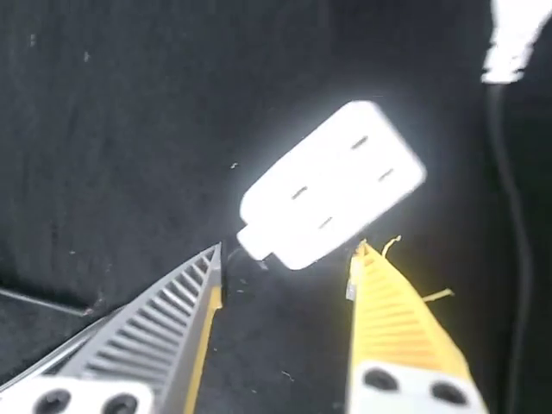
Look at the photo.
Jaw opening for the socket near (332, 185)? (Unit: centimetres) 3.7 centimetres
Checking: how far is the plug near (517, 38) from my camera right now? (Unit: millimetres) 123 millimetres
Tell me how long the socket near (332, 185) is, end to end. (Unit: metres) 0.066 metres
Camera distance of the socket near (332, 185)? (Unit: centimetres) 13.5 centimetres
